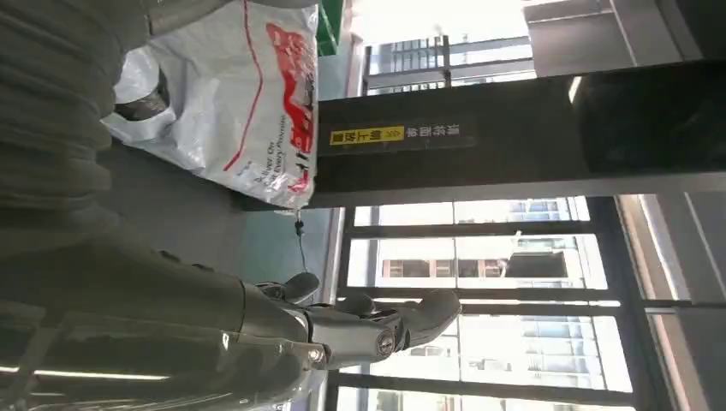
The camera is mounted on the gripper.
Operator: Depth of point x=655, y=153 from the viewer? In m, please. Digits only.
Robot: 0.348
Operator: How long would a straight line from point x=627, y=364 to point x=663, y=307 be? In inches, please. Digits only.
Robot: 14.4
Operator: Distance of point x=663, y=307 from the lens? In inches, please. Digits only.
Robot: 75.2
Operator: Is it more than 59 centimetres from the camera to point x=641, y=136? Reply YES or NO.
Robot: NO
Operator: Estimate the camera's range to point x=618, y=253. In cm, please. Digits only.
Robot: 205.4
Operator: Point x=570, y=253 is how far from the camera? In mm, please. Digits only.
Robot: 2162
